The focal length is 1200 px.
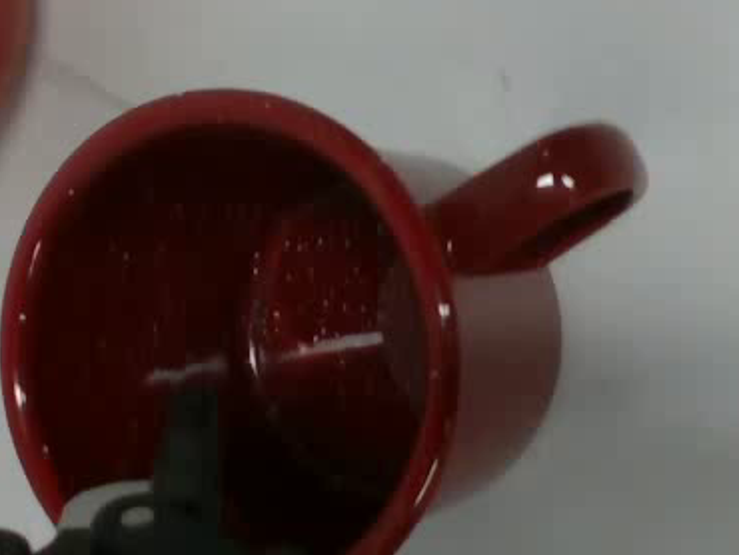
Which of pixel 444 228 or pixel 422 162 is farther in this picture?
pixel 422 162

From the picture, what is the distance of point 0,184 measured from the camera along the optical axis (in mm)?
346

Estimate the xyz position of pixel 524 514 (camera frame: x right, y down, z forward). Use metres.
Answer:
(0.036, 0.055, 0.286)

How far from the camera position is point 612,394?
0.278 m

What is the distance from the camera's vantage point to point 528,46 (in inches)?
11.22

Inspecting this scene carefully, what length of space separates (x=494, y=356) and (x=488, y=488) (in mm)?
71

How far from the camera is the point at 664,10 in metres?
0.273

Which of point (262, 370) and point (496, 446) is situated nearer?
point (496, 446)

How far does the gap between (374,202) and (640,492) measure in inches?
4.41

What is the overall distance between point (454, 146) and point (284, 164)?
45 millimetres

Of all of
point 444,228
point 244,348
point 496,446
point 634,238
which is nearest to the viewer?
point 444,228

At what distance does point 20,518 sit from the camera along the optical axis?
0.345 meters

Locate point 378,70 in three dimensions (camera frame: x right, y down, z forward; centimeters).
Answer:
(0.2, -5.1, 29.9)

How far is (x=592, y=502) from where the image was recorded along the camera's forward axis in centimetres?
28.0

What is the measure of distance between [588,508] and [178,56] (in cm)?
15.6

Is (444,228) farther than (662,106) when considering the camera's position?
No

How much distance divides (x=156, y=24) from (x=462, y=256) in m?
0.146

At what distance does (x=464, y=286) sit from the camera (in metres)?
0.212

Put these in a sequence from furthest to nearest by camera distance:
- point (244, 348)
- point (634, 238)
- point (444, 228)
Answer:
1. point (244, 348)
2. point (634, 238)
3. point (444, 228)

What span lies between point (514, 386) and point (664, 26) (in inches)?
3.49

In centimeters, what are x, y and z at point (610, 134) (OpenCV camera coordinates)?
(4.3, -2.6, 22.2)

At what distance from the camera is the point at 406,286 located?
285 mm

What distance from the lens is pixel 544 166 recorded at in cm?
21.5
